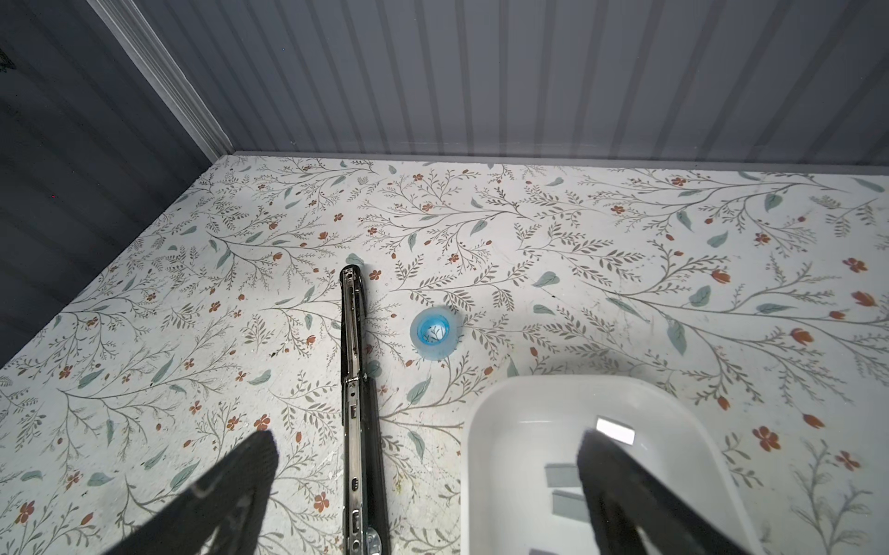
Question: What is the camera-relative position of the blue tape roll, in cm, with the axes x right, y down, z forward?
Answer: [1.0, 6.0, 35.2]

